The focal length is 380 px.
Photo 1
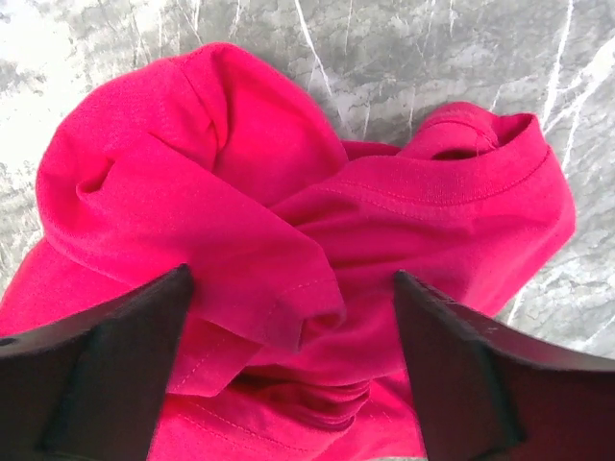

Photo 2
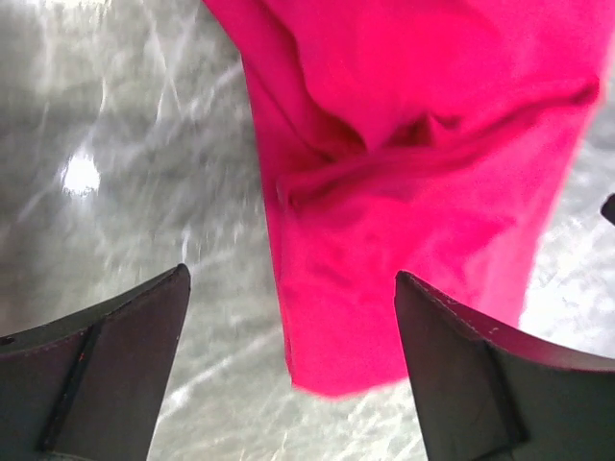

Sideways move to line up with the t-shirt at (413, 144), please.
5.7 cm right
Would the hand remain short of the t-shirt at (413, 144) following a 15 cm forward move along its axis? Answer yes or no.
No
